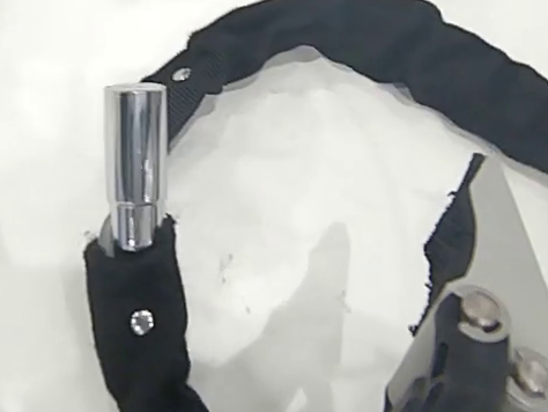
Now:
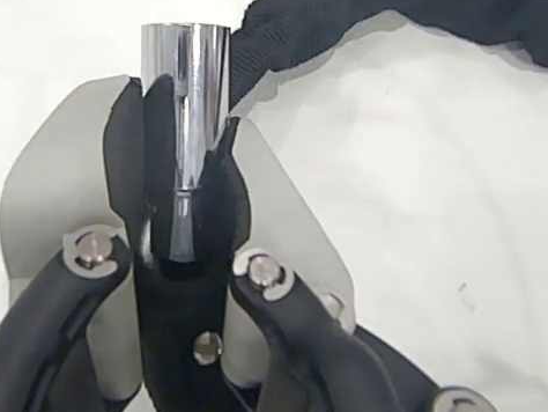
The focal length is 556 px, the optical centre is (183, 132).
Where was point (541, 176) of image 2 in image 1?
[413, 202]
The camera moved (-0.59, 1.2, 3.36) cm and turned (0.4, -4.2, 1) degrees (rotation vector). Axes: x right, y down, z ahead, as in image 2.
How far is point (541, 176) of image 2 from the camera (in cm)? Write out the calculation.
In image 1: (413, 202)
Lens distortion: too large to triangulate
Depth by eye ≈ 15.4 cm
